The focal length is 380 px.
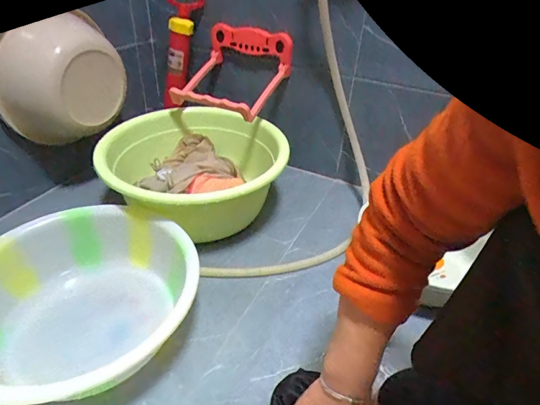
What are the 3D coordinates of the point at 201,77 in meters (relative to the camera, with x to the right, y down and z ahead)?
(-0.176, -0.320, 0.958)

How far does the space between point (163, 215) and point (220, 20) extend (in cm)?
57.3

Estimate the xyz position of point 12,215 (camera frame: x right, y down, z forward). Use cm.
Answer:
(-58.0, 2.9, 84.7)

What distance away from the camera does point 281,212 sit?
2.932 ft

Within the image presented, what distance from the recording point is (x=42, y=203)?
35.30 inches

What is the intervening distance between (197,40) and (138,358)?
0.820 meters

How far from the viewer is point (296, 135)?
39.23 inches

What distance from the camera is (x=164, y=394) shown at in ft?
1.783

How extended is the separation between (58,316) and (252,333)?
32.7 centimetres

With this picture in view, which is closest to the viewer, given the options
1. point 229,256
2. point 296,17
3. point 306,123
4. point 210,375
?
point 210,375

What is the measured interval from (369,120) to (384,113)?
38 millimetres

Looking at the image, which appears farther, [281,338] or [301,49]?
[301,49]

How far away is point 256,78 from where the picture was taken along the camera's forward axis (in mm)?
1067

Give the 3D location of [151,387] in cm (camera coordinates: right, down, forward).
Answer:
(-17.4, 27.2, 55.2)

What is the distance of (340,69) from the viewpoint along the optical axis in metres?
0.881

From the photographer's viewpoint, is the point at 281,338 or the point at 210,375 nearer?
the point at 210,375

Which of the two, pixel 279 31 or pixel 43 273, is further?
pixel 279 31

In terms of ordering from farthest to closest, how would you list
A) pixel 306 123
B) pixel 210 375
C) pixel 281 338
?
pixel 306 123 > pixel 281 338 > pixel 210 375

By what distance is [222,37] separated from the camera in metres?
1.002

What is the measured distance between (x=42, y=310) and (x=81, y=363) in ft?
0.381

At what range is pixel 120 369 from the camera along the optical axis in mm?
458

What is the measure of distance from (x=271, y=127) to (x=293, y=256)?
318 millimetres

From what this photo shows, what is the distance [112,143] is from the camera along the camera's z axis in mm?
807
